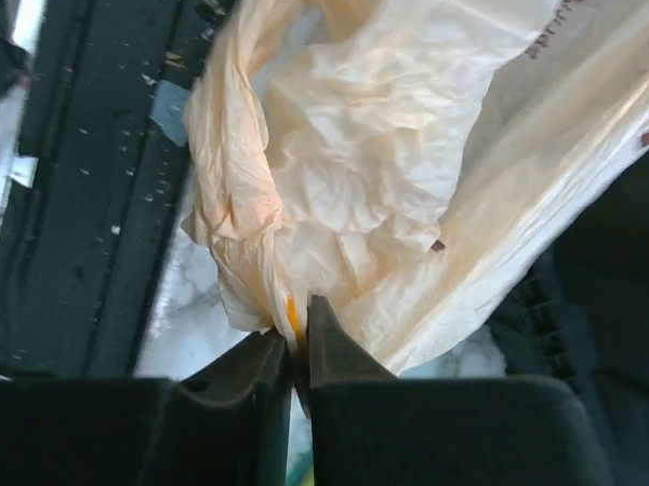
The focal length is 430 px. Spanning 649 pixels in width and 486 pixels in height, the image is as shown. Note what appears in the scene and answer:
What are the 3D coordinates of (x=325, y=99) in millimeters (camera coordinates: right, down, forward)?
(0, -51, 151)

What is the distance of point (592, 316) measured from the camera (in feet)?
0.848

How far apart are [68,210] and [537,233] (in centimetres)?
24.0

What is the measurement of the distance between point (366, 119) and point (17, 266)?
0.207 m

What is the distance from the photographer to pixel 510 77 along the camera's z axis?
18.7 cm

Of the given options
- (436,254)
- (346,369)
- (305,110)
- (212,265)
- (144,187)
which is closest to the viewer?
(346,369)

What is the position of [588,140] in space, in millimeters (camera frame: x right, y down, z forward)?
(102, -40, 164)

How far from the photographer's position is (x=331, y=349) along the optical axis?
9.3 cm

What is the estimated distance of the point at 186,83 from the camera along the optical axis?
252 millimetres

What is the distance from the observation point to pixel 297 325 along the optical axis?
11.2cm

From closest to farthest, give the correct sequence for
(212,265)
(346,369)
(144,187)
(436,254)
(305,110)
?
(346,369)
(305,110)
(436,254)
(144,187)
(212,265)

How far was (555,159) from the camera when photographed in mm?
167

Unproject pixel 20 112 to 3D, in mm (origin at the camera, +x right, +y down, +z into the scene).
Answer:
(-156, -67, 214)

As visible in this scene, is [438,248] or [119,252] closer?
[438,248]

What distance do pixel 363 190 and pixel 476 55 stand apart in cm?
6.8

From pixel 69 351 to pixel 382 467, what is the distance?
0.280 m

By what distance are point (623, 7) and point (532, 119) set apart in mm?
57

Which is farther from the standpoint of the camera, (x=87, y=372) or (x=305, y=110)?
(x=87, y=372)

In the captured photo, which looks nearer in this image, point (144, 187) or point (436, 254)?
point (436, 254)

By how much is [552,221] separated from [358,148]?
8.5 cm

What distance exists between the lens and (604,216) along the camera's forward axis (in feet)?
0.776

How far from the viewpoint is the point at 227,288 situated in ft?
0.419

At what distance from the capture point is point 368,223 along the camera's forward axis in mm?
164
